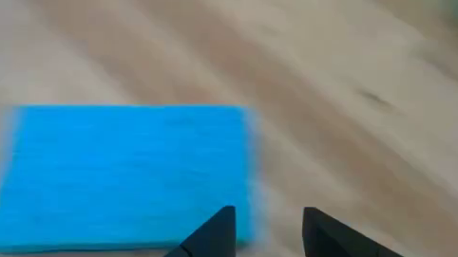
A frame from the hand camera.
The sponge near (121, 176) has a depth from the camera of 5.3 in.
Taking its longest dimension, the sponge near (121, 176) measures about 4.2 in.
